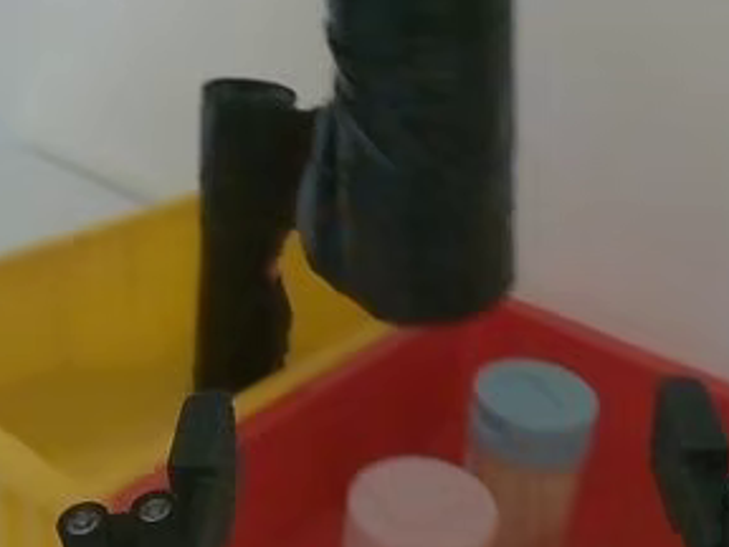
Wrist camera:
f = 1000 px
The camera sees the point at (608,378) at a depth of 47.4 centimeters.
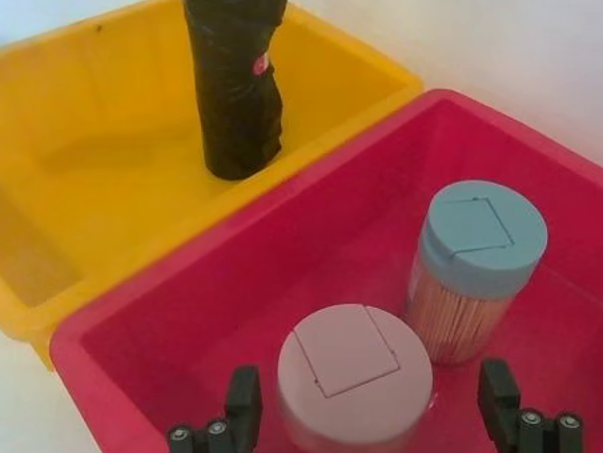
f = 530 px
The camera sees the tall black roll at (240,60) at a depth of 28.1 centimeters.
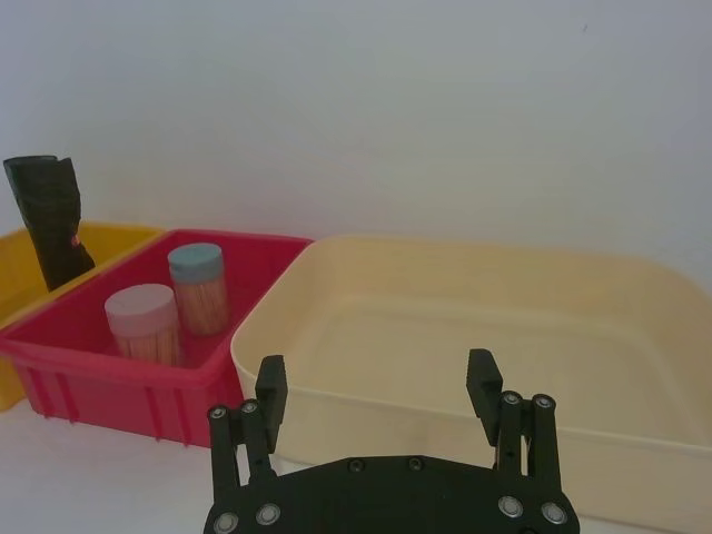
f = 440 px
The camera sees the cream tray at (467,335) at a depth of 44.1 centimeters.
